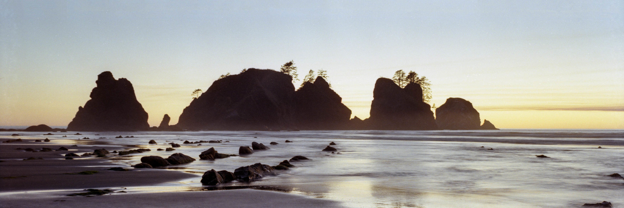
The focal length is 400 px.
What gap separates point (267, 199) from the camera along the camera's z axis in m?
6.80

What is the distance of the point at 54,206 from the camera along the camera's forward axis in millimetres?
5719

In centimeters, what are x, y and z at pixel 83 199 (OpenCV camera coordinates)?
(-361, 151, 635)

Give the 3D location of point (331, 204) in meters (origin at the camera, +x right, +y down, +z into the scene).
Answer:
(0.32, 1.64, 6.57)

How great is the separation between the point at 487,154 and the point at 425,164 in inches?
312

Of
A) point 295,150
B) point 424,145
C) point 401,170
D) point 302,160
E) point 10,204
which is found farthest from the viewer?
point 424,145

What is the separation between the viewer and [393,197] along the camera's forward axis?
24.5ft

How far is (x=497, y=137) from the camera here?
54125 millimetres

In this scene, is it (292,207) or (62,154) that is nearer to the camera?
(292,207)

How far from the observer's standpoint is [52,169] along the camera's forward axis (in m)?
11.0

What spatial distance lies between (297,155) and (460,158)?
299 inches

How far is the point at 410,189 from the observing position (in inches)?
339

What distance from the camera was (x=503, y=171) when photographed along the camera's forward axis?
1276 centimetres

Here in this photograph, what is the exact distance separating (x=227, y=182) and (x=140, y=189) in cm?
185

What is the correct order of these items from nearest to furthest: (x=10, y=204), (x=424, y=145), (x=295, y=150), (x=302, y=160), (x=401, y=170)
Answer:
(x=10, y=204)
(x=401, y=170)
(x=302, y=160)
(x=295, y=150)
(x=424, y=145)

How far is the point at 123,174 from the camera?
10.1 m

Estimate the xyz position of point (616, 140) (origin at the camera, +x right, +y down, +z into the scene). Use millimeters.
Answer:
(32557, 3901, 42938)

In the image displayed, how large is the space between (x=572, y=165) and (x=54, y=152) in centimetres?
2153

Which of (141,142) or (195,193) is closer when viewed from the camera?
(195,193)

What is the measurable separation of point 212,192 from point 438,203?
4049 mm

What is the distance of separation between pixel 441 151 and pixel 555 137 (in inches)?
1476

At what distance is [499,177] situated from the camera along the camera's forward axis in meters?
11.2

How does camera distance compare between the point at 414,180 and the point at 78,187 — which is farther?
the point at 414,180
